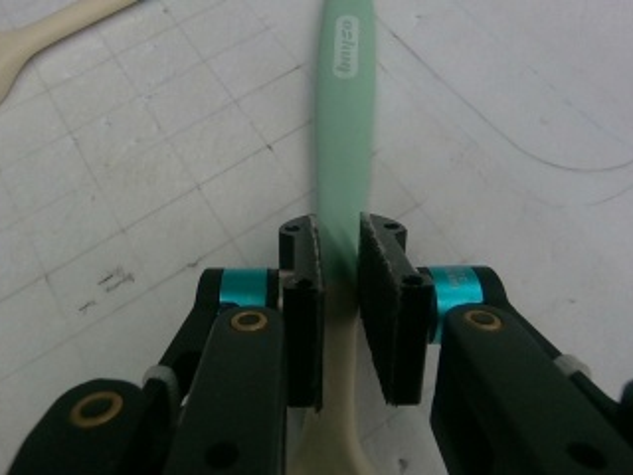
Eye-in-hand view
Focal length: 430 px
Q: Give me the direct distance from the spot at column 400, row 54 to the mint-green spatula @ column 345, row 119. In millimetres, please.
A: 38mm
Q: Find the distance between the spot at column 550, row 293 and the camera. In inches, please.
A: 4.3in
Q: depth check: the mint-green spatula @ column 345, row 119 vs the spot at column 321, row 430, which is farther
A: the mint-green spatula @ column 345, row 119
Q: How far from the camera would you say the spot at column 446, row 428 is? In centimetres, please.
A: 6.9cm
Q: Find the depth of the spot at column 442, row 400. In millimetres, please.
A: 70mm
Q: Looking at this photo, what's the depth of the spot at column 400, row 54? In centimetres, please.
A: 13.6cm
